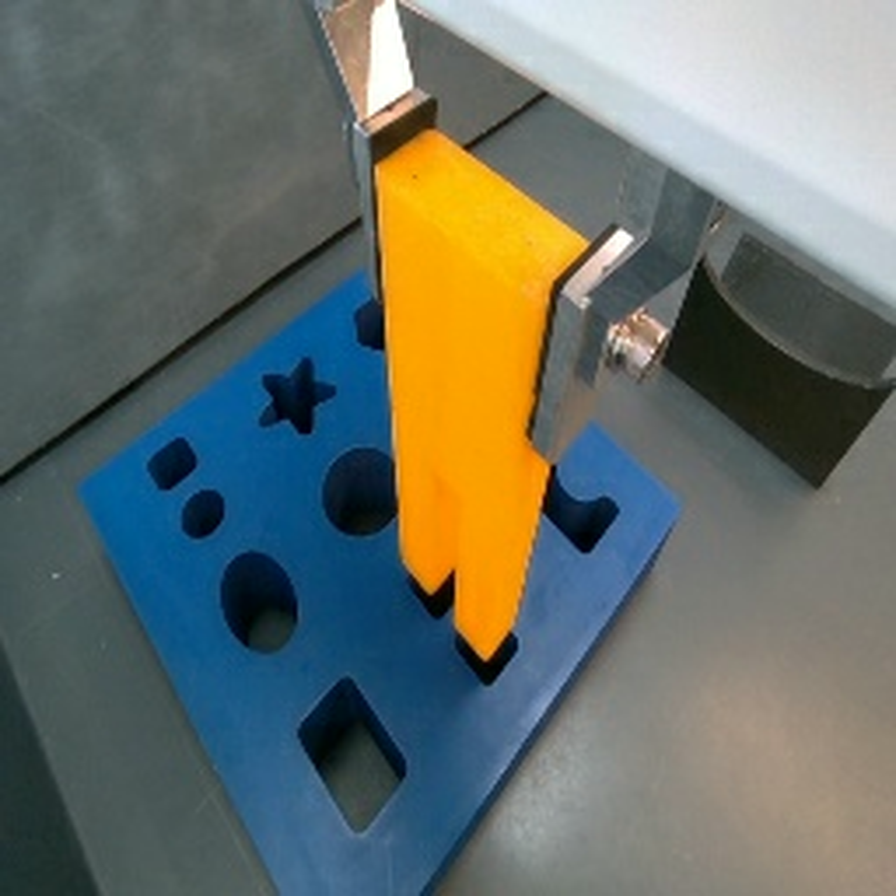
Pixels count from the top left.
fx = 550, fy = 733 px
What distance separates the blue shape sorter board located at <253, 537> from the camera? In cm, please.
27.5 cm
